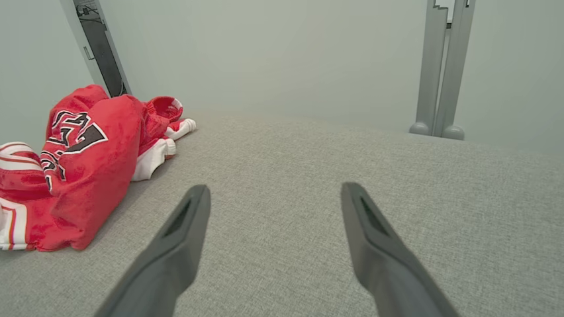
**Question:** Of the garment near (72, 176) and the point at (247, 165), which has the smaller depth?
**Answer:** the garment near (72, 176)

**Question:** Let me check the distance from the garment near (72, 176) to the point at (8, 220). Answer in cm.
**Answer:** Best guess: 8.4cm.

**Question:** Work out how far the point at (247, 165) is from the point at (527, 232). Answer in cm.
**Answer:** They're about 26.4cm apart.

